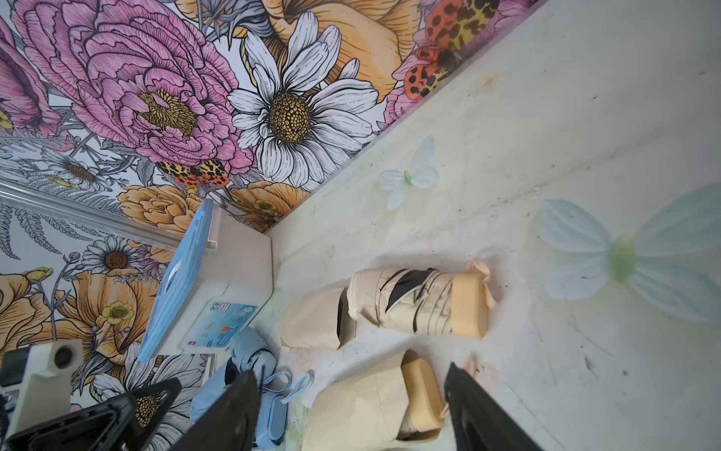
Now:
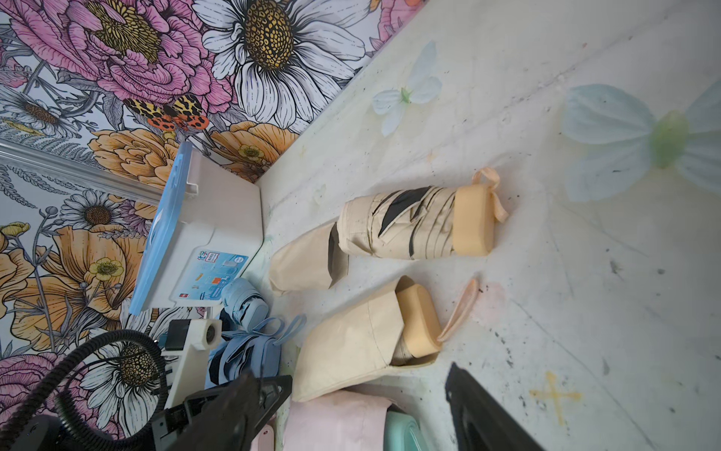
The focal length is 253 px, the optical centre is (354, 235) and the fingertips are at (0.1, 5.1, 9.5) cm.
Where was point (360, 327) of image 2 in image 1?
[368, 399]
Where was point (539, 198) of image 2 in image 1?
[523, 291]
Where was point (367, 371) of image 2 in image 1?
[375, 444]
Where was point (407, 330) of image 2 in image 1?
[412, 406]
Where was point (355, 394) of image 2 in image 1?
out of view
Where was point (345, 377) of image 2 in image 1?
[353, 447]
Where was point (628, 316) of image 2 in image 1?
[602, 410]
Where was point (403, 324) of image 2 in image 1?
[408, 400]
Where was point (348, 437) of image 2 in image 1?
out of view
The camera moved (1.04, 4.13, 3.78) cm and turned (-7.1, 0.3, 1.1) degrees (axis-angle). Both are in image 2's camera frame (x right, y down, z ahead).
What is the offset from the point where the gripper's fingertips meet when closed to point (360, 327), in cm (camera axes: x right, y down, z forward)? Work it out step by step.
Match in image 1: (368, 399)
Lens distortion: small, but non-square pixels can throw off triangulation
Depth ≈ 23.5 cm
Right of the camera ≈ 0.6 cm
Down from the camera ≈ 8.0 cm
Offset = (right, down, depth) - fingertips = (0.6, 8.0, 23.5) - (0.1, 5.1, 9.5) = (0.5, 2.9, 14.0) cm
Between the fingers? no
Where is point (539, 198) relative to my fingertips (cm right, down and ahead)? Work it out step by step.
Match in image 1: (523, 291)
Lens distortion: small, but non-square pixels can throw off triangulation
Depth ≈ 19.2 cm
Right of the camera ≈ 14.1 cm
Down from the camera ≈ -2.6 cm
Offset = (right, down, depth) - fingertips = (14.1, -2.6, 19.2) - (0.1, 5.1, 9.5) = (14.0, -7.7, 9.7) cm
Between the fingers? no
